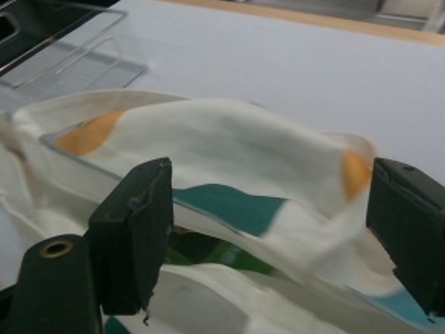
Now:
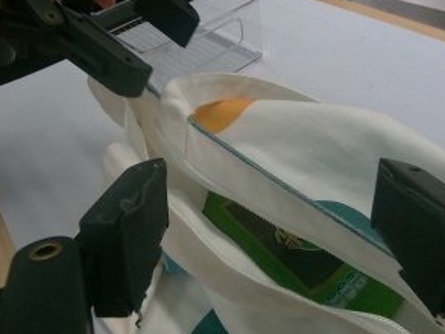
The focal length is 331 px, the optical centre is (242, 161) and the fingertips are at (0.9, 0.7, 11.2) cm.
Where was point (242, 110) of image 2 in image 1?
[114, 121]
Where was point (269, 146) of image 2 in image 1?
[146, 149]
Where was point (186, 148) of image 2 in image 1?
[46, 166]
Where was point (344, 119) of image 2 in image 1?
[200, 111]
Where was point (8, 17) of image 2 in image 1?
out of view
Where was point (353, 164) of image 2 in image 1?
[219, 148]
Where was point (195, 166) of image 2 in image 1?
[59, 180]
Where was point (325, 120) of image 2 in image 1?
[185, 115]
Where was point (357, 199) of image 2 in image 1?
[229, 177]
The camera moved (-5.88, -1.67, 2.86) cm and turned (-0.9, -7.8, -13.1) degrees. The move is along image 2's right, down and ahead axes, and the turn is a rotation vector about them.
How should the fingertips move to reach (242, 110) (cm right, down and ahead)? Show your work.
Same point in image 1: (114, 121)
Lens distortion: small
With the camera's turn undone = (114, 121) rotated by (0.9, 7.8, 13.1) degrees = (175, 95)
Shift in x = 175 - 242 = -67 px
Pixels from centre = 175 - 242 = -67 px
Depth = (focal length × move right - pixels from centre × move ahead) / shift = (331 × (-5.88) - (-67) × 2.86) / (-67) = (-1946.28 - (-191.62)) / (-67) = -1754.66 / (-67) = 26.2 cm
Right of the camera = (x - centre x) × depth / focal length = (242 - 242) × 26.2 / 331 = 0.0 cm
Down from the camera = (y - centre y) × depth / focal length = (110 - 161) × 26.2 / 331 = -4.0 cm
Offset = (right, down, depth) - fingertips = (0.0, -4.0, 26.2) - (0.9, 0.7, 11.2) = (-0.9, -4.7, 15.0) cm
Would closing now pinch that exact spot? no
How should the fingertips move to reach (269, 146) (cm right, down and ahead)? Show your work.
Same point in image 1: (146, 149)
Lens distortion: small
With the camera's turn undone = (146, 149) rotated by (0.9, 7.8, 13.1) degrees = (198, 128)
Shift in x = 198 - 269 = -71 px
Pixels from centre = 198 - 242 = -44 px
Depth = (focal length × move right - pixels from centre × move ahead) / shift = (331 × (-5.88) - (-44) × 2.86) / (-71) = (-1946.28 - (-125.84)) / (-71) = -1820.44 / (-71) = 25.6 cm
Right of the camera = (x - centre x) × depth / focal length = (269 - 242) × 25.6 / 331 = 2.1 cm
Down from the camera = (y - centre y) × depth / focal length = (146 - 161) × 25.6 / 331 = -1.2 cm
Offset = (right, down, depth) - fingertips = (2.1, -1.2, 25.6) - (0.9, 0.7, 11.2) = (1.2, -1.9, 14.4) cm
Would closing now pinch that exact spot? no
